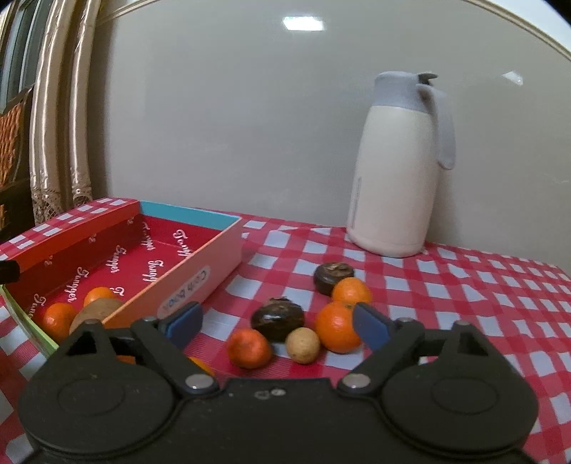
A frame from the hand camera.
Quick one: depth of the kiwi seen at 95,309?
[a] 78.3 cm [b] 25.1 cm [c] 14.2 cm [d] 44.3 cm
c
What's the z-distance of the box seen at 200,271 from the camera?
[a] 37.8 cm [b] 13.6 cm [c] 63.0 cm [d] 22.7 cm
d
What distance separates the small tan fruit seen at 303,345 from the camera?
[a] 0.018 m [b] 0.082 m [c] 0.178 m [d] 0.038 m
c
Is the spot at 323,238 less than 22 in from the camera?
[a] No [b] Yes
b
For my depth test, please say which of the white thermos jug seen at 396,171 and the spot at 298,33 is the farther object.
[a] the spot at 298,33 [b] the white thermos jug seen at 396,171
a
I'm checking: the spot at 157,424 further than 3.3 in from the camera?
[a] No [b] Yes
a
